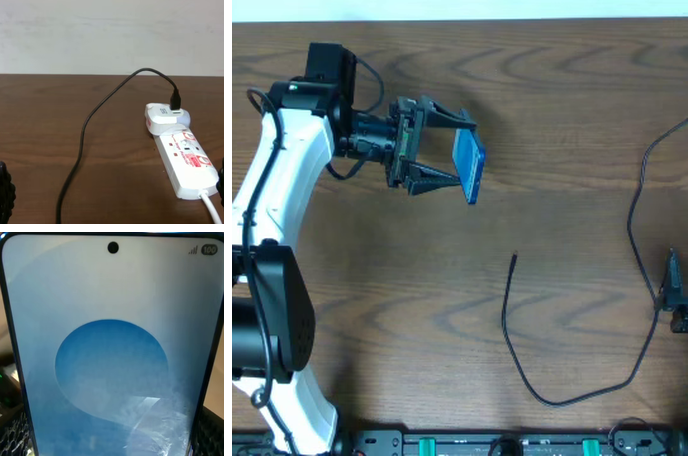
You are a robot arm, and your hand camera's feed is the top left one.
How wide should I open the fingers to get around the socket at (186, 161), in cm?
6.5 cm
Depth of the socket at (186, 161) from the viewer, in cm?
29.6 cm
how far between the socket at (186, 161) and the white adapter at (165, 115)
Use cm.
7.8 cm
